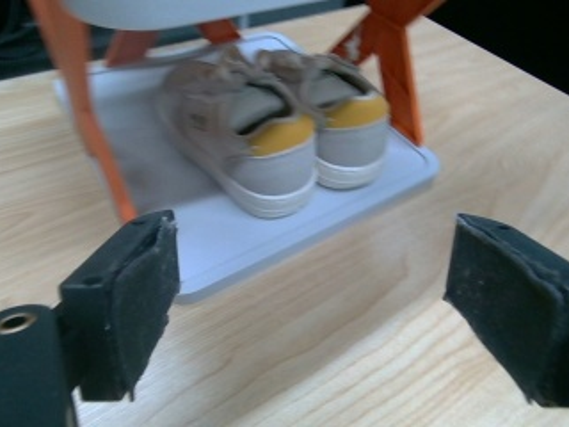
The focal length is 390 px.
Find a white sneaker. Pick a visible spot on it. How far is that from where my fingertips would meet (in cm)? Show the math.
Where the fingertips would meet: pixel (308, 239), depth ≈ 11.4 cm
White sneaker: pixel (237, 121), depth ≈ 23.8 cm
Forward = object depth - fingertip depth = 23.8 - 11.4 = 12.4 cm
Right of the fingertips ≈ -3.3 cm
Down from the fingertips ≈ -6.4 cm
Total distance = sqrt(forward^2 + right^2 + down^2) = sqrt(12.4^2 + (-3.3)^2 + (-6.4)^2) = 14.3 cm
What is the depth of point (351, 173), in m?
0.269
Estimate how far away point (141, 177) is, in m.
0.278
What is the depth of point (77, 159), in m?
0.296
